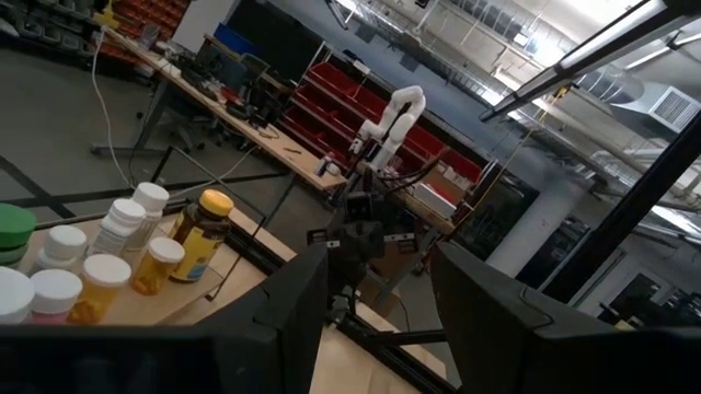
**Question:** Robot self-check: advance 40 centimetres in gripper direction; still short of the pink bottle at column 57, row 284?
**Answer:** no

**Question:** Which horizontal and vertical shift centers the end effector on the pink bottle at column 57, row 284?
**Answer:** left 27.3 centimetres, down 12.1 centimetres

